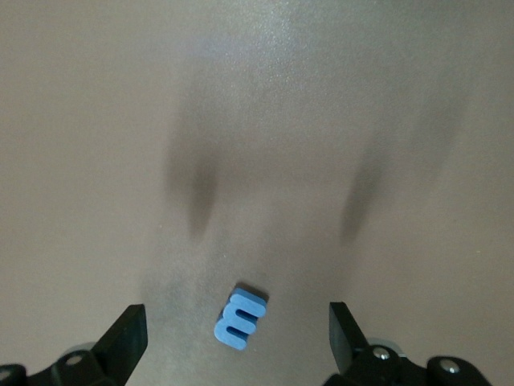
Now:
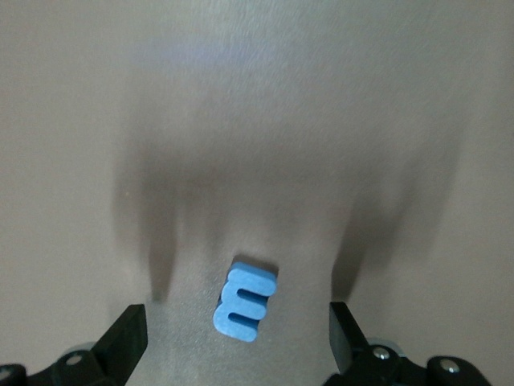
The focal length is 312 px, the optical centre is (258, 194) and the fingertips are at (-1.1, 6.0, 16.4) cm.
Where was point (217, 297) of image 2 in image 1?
[219, 312]
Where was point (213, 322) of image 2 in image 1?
[213, 331]
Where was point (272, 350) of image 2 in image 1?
[255, 357]
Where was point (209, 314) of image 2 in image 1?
[210, 324]
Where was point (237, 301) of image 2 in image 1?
[234, 318]
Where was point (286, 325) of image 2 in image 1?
[269, 340]
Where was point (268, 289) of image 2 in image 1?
[259, 312]
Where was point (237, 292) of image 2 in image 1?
[235, 311]
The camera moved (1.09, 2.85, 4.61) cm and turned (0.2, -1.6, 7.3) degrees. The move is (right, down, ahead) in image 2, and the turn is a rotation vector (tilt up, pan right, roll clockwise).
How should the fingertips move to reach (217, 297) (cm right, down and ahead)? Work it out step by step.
Same point in image 1: (219, 312)
Lens distortion: small
Corrected for the turn = (219, 312) rotated by (-0.2, 1.6, -7.3) degrees = (243, 316)
Parallax in x = 243 - 217 = 26 px
Pixels from centre = 243 - 258 = -15 px
Depth = (focal length * move right - pixels from centre * move ahead) / parallax = (312 * 1.09 - (-15) * 4.61) / 26 = (340.08 - (-69.15)) / 26 = 409.23 / 26 = 15.7 cm
Right of the camera = (x - centre x) * depth / focal length = (217 - 258) * 15.7 / 312 = -2.1 cm
Down from the camera = (y - centre y) * depth / focal length = (297 - 194) * 15.7 / 312 = 5.2 cm
From the fingertips = (right, down, depth) - fingertips = (-2.1, 5.2, 15.7) - (-1.1, 6.0, 16.4) = (-1.0, -0.8, -0.7) cm
Would the fingertips close on that exact spot? yes
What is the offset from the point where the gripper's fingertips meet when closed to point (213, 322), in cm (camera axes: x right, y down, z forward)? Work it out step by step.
Same point in image 1: (213, 331)
Lens distortion: small
Corrected for the turn = (213, 331) rotated by (-0.2, 1.6, -7.3) degrees = (240, 336)
Parallax in x = 240 - 213 = 27 px
Pixels from centre = 240 - 258 = -18 px
Depth = (focal length * move right - pixels from centre * move ahead) / parallax = (312 * 1.09 - (-18) * 4.61) / 27 = (340.08 - (-82.98)) / 27 = 423.06 / 27 = 15.7 cm
Right of the camera = (x - centre x) * depth / focal length = (213 - 258) * 15.7 / 312 = -2.3 cm
Down from the camera = (y - centre y) * depth / focal length = (322 - 194) * 15.7 / 312 = 6.4 cm
From the fingertips = (right, down, depth) - fingertips = (-2.3, 6.4, 15.7) - (-1.1, 6.0, 16.4) = (-1.2, 0.4, -0.7) cm
Would the fingertips close on that exact spot? yes
